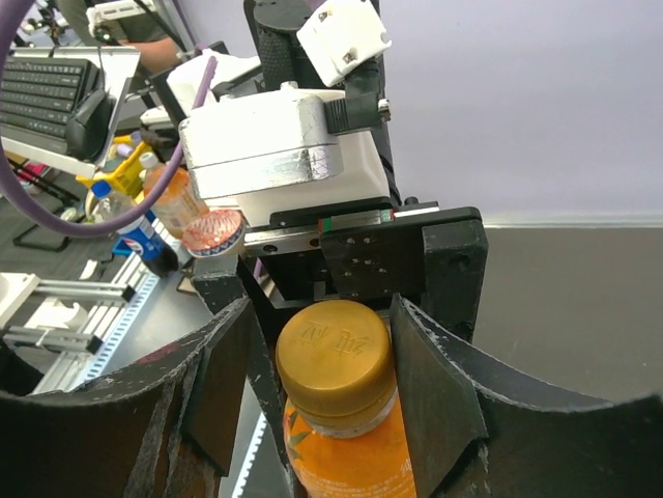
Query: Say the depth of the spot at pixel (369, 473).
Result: 14.0 cm.
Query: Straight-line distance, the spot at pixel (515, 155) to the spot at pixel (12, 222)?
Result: 334.6 cm.
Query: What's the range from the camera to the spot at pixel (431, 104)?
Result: 66.4 cm.
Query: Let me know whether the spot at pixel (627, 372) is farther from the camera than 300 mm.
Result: Yes.
